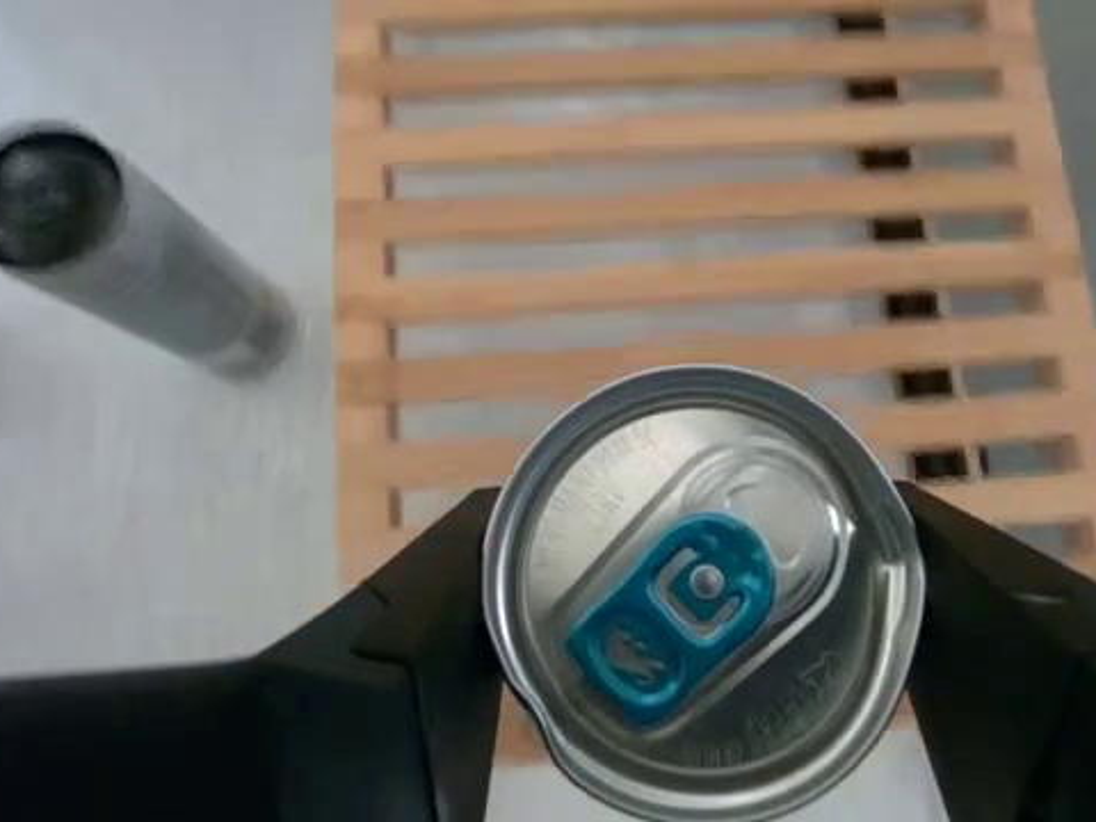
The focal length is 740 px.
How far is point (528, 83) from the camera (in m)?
0.258
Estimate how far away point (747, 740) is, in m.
0.083
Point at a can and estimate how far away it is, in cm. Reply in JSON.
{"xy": [83, 229], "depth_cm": 25.2}
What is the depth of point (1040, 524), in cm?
23.9
